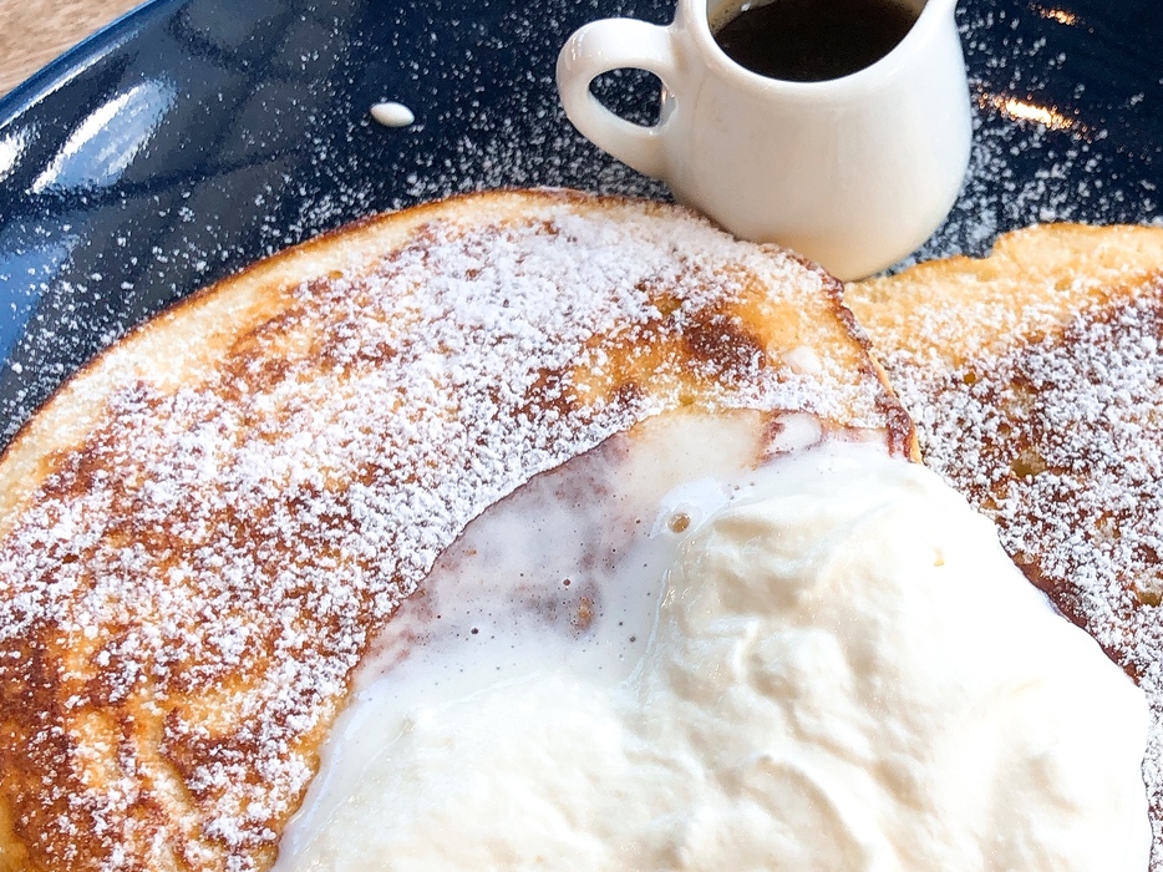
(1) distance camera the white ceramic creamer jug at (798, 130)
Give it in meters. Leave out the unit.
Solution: 0.325
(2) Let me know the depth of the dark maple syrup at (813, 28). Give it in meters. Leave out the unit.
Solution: 0.339
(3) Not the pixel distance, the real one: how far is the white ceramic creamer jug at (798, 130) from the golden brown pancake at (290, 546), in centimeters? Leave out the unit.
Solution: 9.3
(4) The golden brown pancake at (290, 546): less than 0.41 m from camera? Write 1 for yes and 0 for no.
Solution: 1
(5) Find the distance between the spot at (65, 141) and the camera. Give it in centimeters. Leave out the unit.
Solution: 34.6
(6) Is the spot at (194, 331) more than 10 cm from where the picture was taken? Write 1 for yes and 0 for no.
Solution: 1
